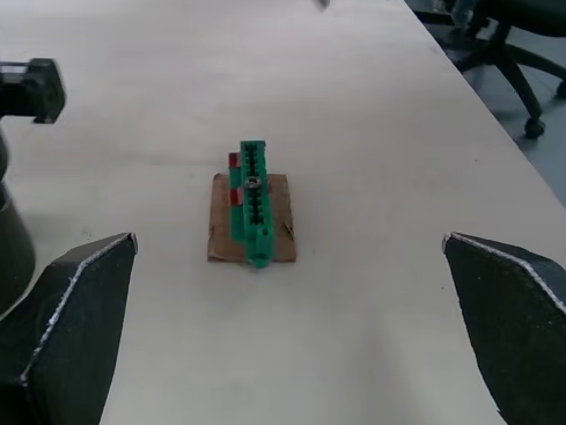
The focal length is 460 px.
**Farther one, the spot at (114, 189) or the spot at (247, 310)? Tell me briefly.**
The spot at (114, 189) is further.

**Farther one, the spot at (269, 105) or the block at (252, 204)? Tell me briefly.**
The spot at (269, 105) is further.

**Farther one, the spot at (369, 317) or the spot at (516, 75)? Tell me briefly.**
The spot at (516, 75) is further.

**Farther one, the spot at (210, 385) or the spot at (512, 177)? Tell me briefly.**
The spot at (512, 177) is further.

